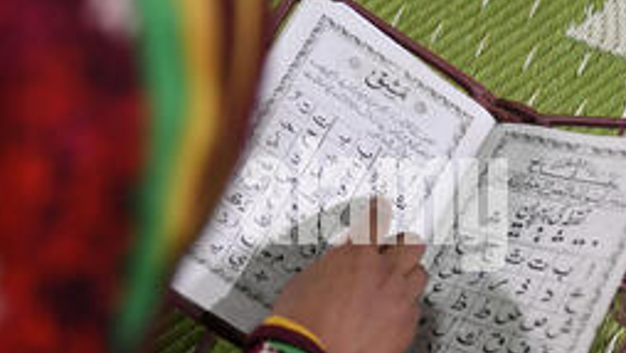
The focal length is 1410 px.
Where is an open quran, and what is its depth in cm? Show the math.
Position in the image: (449, 193)
Edge pixels: (262, 104), (592, 332)
Apparent span = √((592 − 262)² + (332 − 104)²) = 401 px
Actual span ≈ 23.3 cm
Depth = focal length × actual span / apparent span = 1410 × 23.3 / 401 = 81.9 cm
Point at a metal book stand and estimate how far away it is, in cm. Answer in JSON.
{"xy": [622, 324], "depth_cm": 81.7}
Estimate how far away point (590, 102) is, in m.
0.99
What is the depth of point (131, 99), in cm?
43.8
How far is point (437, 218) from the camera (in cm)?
82.4
